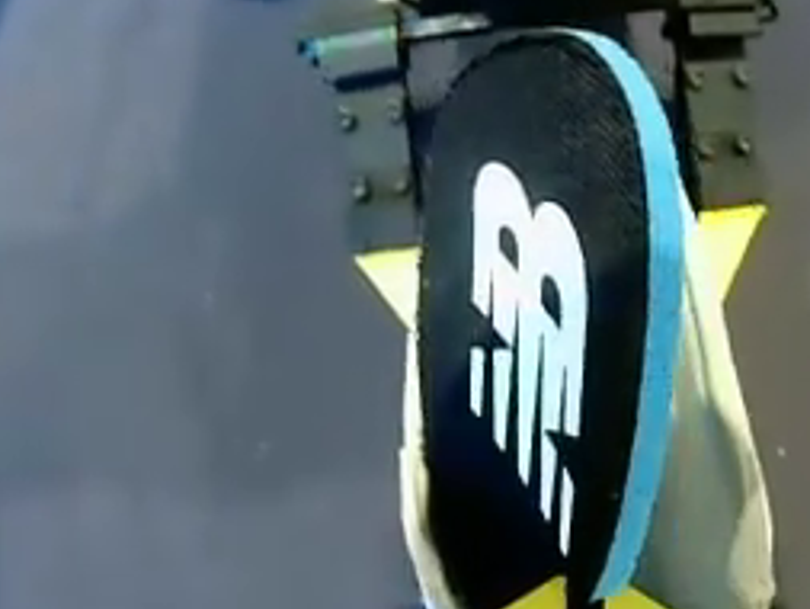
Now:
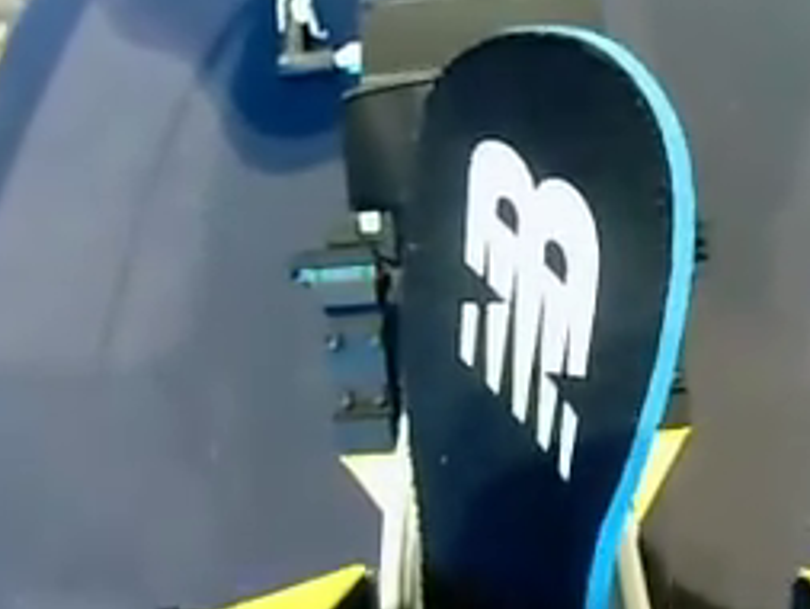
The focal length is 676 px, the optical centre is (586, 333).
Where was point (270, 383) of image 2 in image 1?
[272, 214]
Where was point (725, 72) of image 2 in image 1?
out of view
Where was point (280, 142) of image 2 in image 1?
out of view
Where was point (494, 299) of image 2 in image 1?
moved
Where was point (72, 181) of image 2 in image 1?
[51, 49]
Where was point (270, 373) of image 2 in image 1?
[271, 203]
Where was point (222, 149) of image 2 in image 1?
out of view
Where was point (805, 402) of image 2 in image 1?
out of view
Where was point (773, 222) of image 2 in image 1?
out of view
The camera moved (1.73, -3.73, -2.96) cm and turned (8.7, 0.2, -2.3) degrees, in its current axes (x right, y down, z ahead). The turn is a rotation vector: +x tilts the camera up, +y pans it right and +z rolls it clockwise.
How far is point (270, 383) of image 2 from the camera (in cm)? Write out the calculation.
In image 1: (272, 214)
Lens distortion: too large to triangulate
Depth ~ 28.2 cm
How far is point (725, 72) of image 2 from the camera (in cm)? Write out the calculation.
In image 1: out of view, so can't triangulate
Depth ~ 33.0 cm
